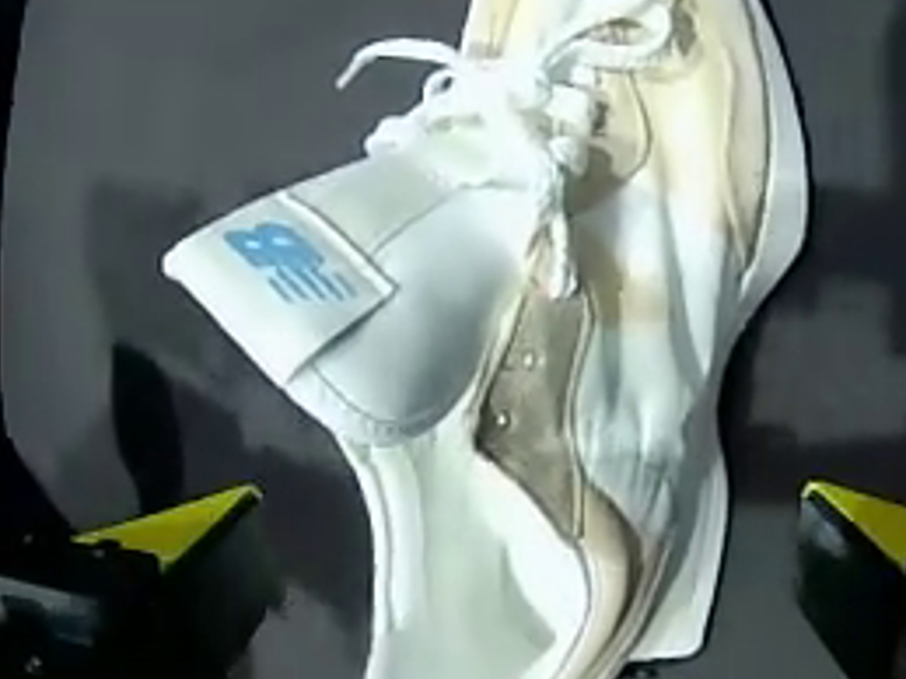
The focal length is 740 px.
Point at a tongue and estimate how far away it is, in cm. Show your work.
Position in the image: (365, 285)
Endpoints: (295, 187), (478, 370)
Span in pixels = sqrt((478 - 295)^2 + (370 - 187)^2) = 259 px
Real span ≈ 5.5 cm
Distance from the camera = focal length * real span / span in pixels = 740 * 5.5 / 259 = 15.7 cm
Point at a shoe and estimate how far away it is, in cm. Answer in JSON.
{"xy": [505, 302], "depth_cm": 16.2}
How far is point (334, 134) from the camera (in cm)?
36.1
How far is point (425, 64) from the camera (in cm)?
32.5
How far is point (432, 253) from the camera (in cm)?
15.4
